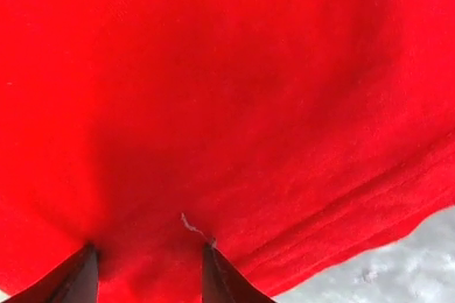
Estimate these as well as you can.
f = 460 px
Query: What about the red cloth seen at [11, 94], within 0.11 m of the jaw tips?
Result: Yes
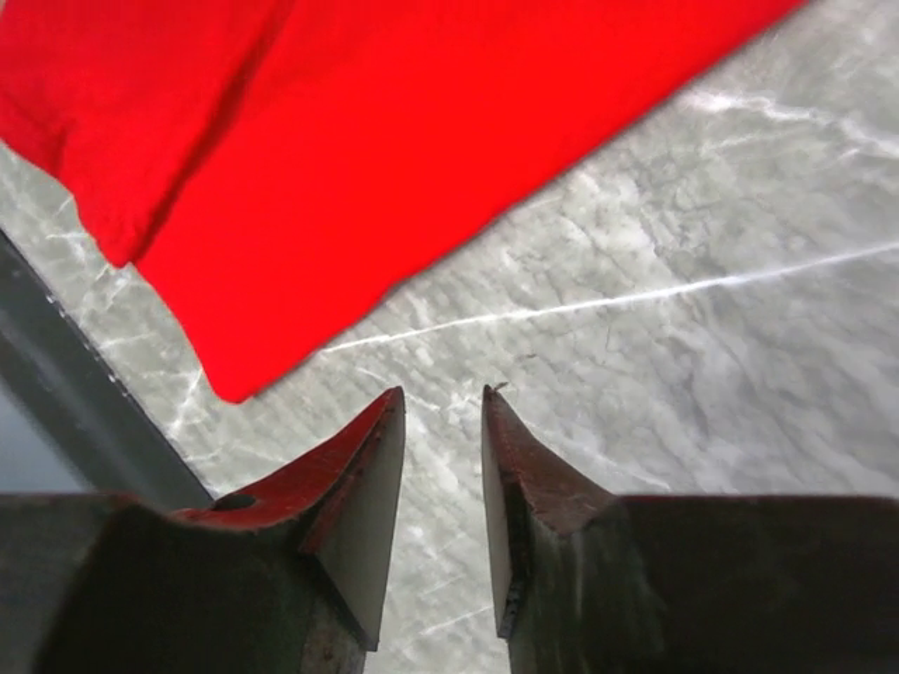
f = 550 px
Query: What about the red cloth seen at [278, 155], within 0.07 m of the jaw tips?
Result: No
